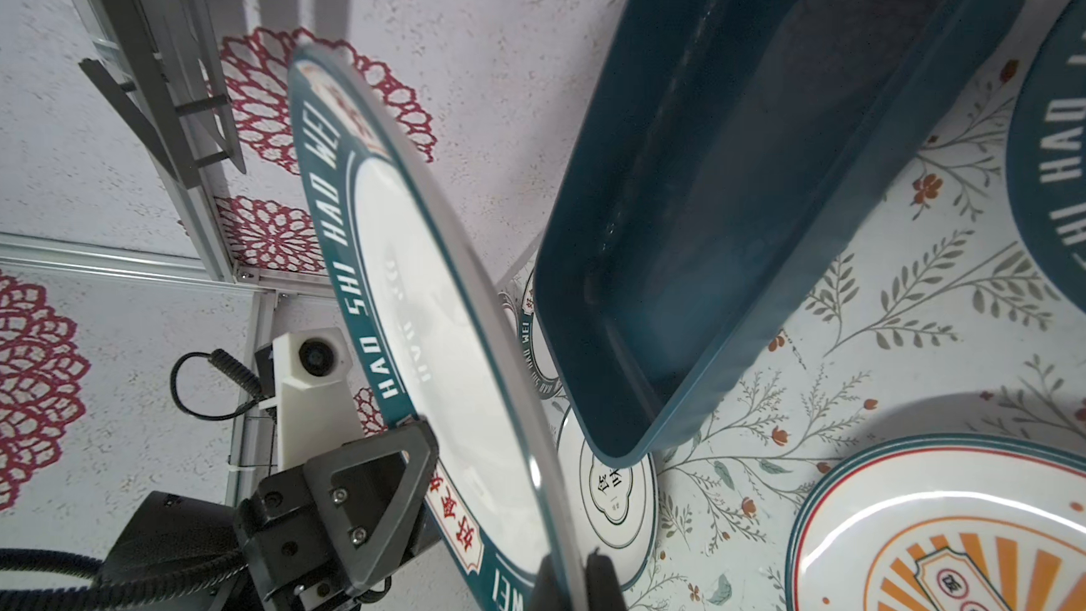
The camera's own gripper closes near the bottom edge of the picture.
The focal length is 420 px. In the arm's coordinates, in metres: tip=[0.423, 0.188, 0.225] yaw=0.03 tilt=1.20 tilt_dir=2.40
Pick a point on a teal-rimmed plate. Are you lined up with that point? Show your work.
Teal-rimmed plate: at (986, 560)
Going straight down, the gripper lands at: (965, 512)
Gap right in the image ≈ 0.002 m
Gap up in the image ≈ -0.018 m
Image right, in the arm's axes = (cos(yaw), sin(yaw)) = (cos(0.03), sin(0.03)) = (1.000, 0.030)
Image up, in the arm's axes = (-sin(yaw), cos(yaw)) = (-0.030, 1.000)
Move = gap right × image right + gap up × image up = 0.002 × (1.000, 0.030) + (-0.018) × (-0.030, 1.000) = (0.003, -0.018) m
Goal = tip + move = (0.423, 0.188) + (0.003, -0.018) = (0.426, 0.170) m
Distance to move = √(0.003² + (-0.018)²) = 0.018 m
Lined up (within 0.02 m)? 0.018 < 0.02, so yes
